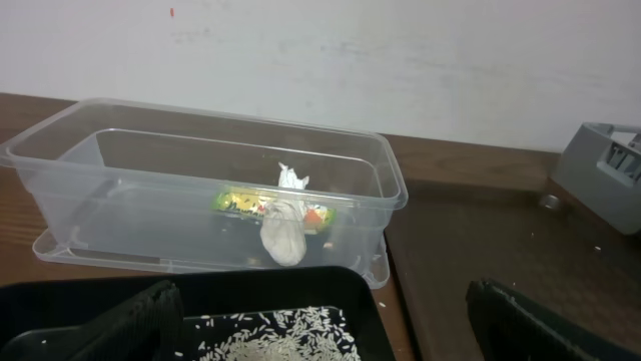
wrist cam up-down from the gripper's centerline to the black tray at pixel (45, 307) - 0.11 m down.
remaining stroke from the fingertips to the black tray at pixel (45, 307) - 0.09 m.
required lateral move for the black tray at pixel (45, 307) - Left.
